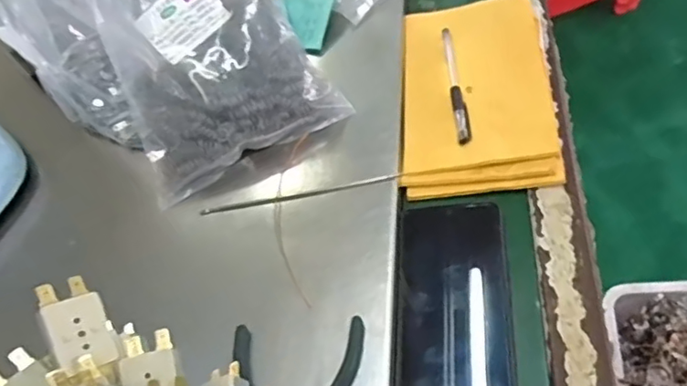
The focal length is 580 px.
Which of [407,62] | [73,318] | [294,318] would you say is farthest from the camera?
[407,62]

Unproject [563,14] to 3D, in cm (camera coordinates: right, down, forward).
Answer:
(63.2, -51.5, 163.8)

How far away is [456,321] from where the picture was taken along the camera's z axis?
1.277ft

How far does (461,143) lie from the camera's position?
478 millimetres

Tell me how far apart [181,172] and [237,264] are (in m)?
0.109

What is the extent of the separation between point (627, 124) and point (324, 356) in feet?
4.023

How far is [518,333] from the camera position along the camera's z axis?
0.376 metres

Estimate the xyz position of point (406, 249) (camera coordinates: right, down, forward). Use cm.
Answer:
(4.7, 4.3, 43.1)

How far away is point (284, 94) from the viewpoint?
50.2 cm

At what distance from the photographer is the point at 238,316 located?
1.380 feet

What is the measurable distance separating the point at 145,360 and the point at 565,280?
0.273 m

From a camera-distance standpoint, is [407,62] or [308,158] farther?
[407,62]

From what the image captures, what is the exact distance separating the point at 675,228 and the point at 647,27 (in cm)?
72.5

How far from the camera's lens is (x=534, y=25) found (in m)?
0.538

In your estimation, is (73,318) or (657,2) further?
(657,2)

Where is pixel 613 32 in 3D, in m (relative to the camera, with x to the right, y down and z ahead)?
(0.779, -0.464, 1.631)

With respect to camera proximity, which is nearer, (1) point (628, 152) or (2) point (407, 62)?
(2) point (407, 62)

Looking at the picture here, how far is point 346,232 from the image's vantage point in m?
0.446

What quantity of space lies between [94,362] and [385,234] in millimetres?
217

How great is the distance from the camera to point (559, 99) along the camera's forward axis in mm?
493

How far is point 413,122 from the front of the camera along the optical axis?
1.675 ft

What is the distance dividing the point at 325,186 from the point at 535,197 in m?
0.170

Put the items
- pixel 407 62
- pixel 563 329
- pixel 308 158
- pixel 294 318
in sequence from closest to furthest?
pixel 563 329 < pixel 294 318 < pixel 308 158 < pixel 407 62
